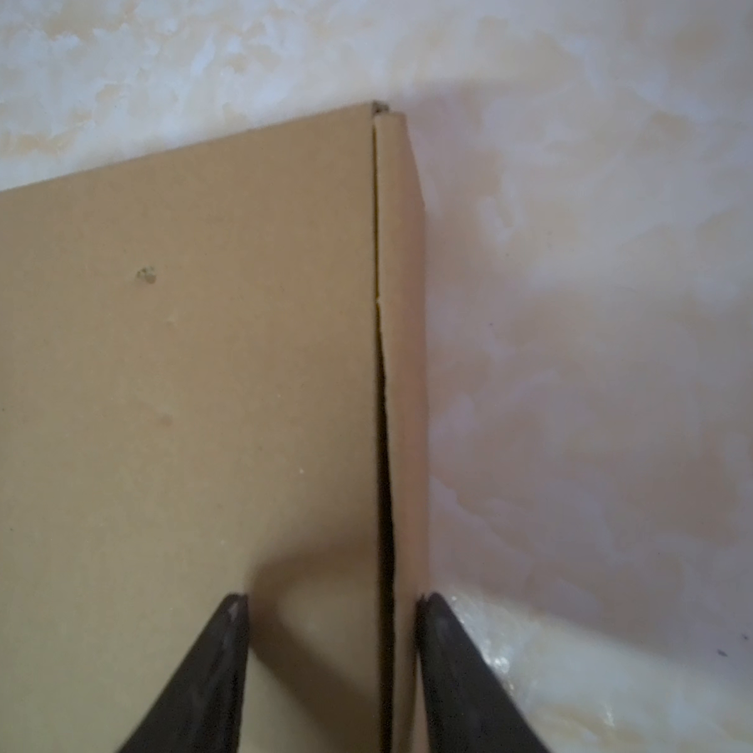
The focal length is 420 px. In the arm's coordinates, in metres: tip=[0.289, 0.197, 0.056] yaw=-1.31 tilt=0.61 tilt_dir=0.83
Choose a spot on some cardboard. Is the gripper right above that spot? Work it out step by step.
Cardboard: pixel (177, 396)
Where the gripper would land: (326, 619)
Gap right in the image: about -0.037 m
Gap up in the image: about 0.047 m
Image right, in the arm's axes = (cos(yaw), sin(yaw)) = (cos(-1.31), sin(-1.31)) = (0.258, -0.966)
Image up, in the arm's axes = (-sin(yaw), cos(yaw)) = (0.966, 0.258)
Move = gap right * image right + gap up * image up = -0.037 * (0.258, -0.966) + 0.047 * (0.966, 0.258) = (0.036, 0.048) m
Target = tip + move = (0.289, 0.197) + (0.036, 0.048) = (0.325, 0.245) m
Distance to move = sqrt(0.036^2 + 0.048^2) = 0.060 m
Lined up (within 0.02 m)? 0.060 >= 0.02, so no
